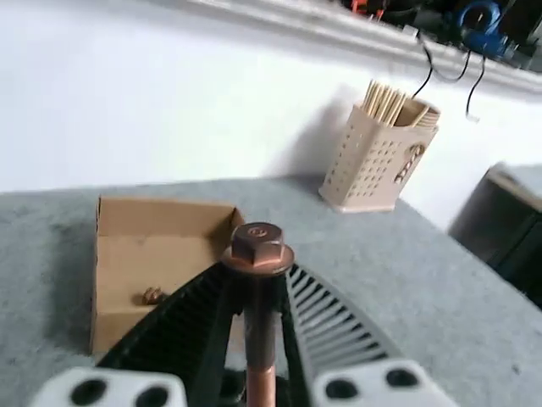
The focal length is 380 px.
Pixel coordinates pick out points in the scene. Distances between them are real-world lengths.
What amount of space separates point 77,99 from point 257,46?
0.23 metres

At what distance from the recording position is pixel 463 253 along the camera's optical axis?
24.65 inches

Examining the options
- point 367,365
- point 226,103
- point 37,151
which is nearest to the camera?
point 367,365

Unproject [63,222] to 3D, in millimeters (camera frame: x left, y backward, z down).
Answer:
(228, -422, 22)

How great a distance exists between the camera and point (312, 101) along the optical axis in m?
0.61

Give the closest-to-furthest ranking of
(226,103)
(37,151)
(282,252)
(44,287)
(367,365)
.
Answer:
1. (367,365)
2. (282,252)
3. (44,287)
4. (37,151)
5. (226,103)

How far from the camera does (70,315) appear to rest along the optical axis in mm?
333

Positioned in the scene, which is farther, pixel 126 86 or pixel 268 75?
pixel 268 75

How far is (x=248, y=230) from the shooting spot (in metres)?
0.12

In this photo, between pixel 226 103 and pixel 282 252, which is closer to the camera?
pixel 282 252

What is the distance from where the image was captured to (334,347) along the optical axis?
0.280 feet

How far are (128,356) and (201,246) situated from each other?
375mm

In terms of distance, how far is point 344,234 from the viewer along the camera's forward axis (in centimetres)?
57.3

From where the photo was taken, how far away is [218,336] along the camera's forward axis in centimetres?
9.8

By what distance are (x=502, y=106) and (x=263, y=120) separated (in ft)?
2.14

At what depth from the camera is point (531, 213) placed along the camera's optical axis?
1.26 meters

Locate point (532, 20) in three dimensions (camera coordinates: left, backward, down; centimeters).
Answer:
(-55.5, -80.3, -38.5)

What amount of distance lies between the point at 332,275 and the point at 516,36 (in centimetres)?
71.1

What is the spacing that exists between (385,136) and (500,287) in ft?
0.93

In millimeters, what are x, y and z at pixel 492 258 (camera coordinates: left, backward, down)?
(-783, -1354, 196)

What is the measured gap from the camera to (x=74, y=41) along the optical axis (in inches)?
15.12

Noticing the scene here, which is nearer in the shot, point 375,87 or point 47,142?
point 47,142

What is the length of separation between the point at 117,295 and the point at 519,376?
446mm
